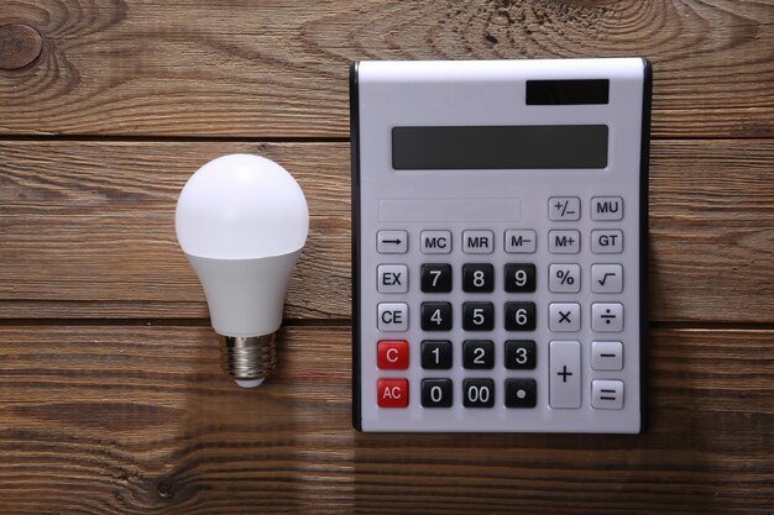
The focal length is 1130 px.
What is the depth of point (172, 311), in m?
0.601
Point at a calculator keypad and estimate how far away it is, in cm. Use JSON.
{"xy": [507, 313], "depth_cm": 56.9}
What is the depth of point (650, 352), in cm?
59.2
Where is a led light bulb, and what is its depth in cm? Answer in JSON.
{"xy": [244, 253], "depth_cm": 53.7}
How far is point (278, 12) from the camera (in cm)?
59.2
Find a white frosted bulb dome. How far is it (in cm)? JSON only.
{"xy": [241, 210], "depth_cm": 53.2}
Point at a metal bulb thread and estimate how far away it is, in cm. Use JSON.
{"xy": [249, 357], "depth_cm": 56.6}
